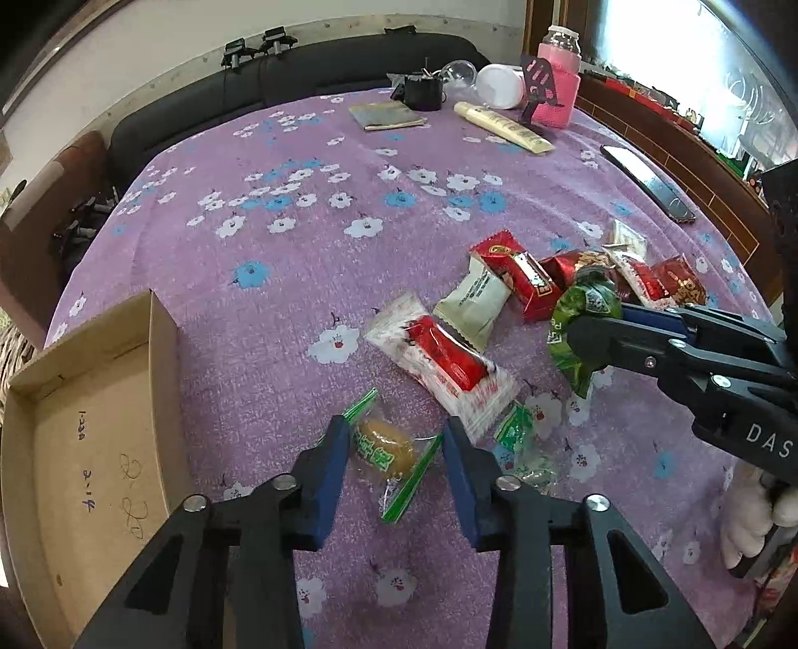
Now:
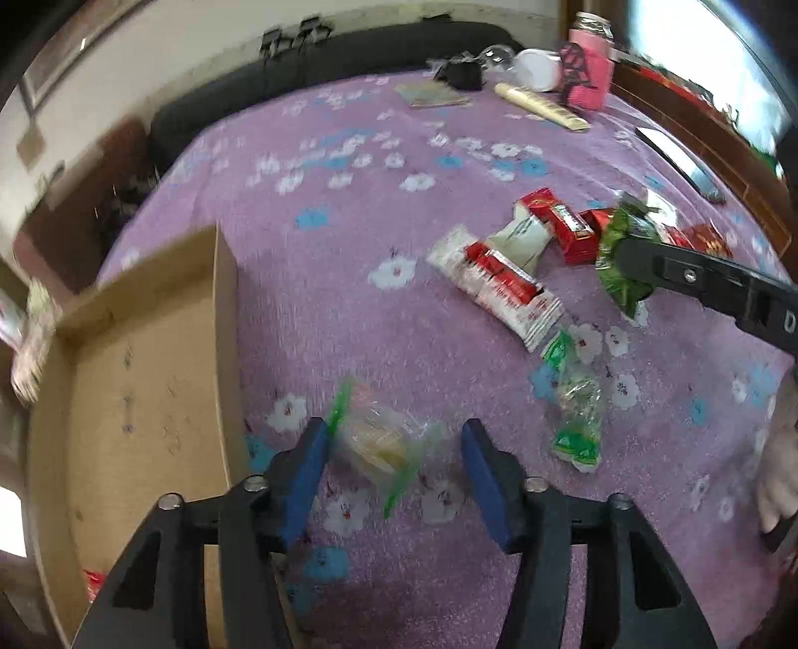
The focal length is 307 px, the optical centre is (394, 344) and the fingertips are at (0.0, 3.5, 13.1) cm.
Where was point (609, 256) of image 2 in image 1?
[561, 331]
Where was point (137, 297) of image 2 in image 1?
[83, 360]
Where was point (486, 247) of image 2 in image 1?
[431, 321]
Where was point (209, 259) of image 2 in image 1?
[144, 328]
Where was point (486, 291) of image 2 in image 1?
[427, 374]
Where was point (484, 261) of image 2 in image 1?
[425, 341]
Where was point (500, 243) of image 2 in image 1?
[451, 309]
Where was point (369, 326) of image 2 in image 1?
[311, 409]
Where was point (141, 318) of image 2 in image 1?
[88, 383]
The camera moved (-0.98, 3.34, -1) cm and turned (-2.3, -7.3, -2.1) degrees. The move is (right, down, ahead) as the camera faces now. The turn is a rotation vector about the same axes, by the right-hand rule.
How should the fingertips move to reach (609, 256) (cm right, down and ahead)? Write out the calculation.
Match in image 1: (561, 331)
Lens distortion: too large to triangulate
Depth by eye ≈ 11.3 cm
Right of the camera ≈ 10.0 cm
Down from the camera ≈ -4.1 cm
From the fingertips = (right, down, depth) − fingertips = (10.0, -4.1, 11.3) − (0.0, 3.5, 13.1) = (10.0, -7.6, -1.8) cm
Would closing now pinch that exact spot? no
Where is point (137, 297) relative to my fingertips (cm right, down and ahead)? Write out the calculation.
Match in image 1: (83, 360)
Lens distortion: too large to triangulate
Depth by eye ≈ 16.9 cm
Right of the camera ≈ -19.3 cm
Down from the camera ≈ -3.6 cm
From the fingertips = (right, down, depth) − fingertips = (-19.3, -3.6, 16.9) − (0.0, 3.5, 13.1) = (-19.3, -7.1, 3.8) cm
Would closing now pinch that exact spot? no
